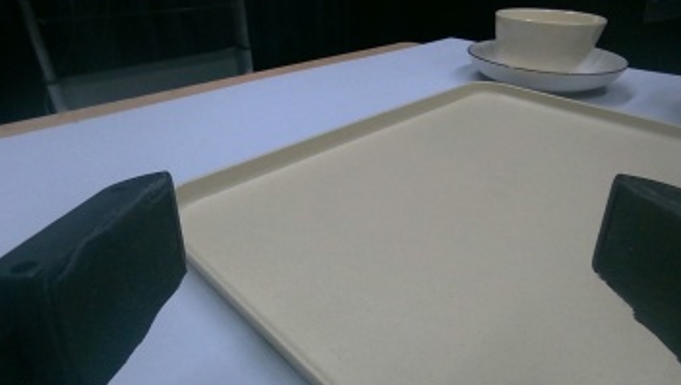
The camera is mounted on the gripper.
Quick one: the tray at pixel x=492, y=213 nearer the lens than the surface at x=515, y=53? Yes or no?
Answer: Yes
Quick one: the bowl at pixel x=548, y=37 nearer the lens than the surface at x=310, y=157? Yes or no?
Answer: No
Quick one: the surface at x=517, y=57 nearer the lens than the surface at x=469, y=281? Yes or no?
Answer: No
